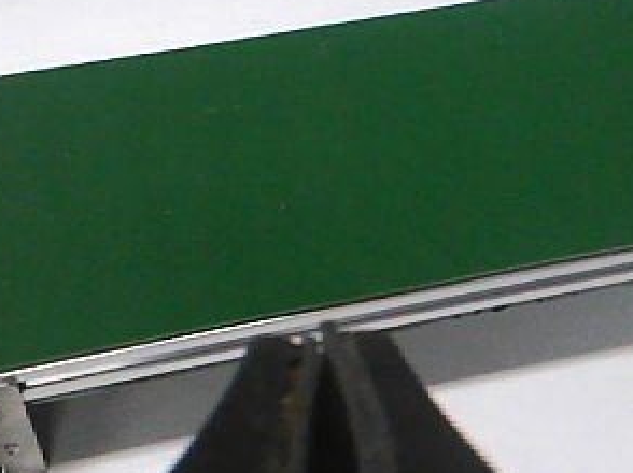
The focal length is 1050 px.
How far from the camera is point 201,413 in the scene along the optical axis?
434mm

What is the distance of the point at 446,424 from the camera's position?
0.310 feet

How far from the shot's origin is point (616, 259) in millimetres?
394

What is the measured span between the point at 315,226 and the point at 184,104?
8.7 centimetres

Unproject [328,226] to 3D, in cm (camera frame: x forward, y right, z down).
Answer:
(40.2, 0.5, -0.4)

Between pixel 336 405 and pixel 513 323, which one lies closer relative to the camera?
pixel 336 405

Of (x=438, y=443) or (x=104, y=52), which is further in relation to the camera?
(x=104, y=52)

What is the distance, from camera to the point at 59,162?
42.5 cm

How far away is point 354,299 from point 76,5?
0.972ft

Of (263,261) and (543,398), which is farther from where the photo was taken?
(543,398)

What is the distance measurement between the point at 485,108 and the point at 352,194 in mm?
72

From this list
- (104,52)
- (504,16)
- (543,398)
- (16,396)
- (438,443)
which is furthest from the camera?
(104,52)

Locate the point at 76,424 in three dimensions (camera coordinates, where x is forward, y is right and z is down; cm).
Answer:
(43.0, -9.6, 7.5)

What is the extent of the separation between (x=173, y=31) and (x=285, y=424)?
50.3 centimetres

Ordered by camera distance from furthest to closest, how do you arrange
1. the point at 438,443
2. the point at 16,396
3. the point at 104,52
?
the point at 104,52, the point at 16,396, the point at 438,443

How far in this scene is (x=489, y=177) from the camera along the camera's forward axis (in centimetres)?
41.5

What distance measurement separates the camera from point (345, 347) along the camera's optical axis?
0.108 metres

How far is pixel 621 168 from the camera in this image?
41.5 cm

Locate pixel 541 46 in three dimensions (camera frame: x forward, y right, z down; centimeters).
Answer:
(46.0, 9.9, -8.4)

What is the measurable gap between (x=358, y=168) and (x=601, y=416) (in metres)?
0.139

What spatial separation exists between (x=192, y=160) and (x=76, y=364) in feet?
0.321

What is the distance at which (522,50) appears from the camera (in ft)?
1.504

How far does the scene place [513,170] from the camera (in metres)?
0.416
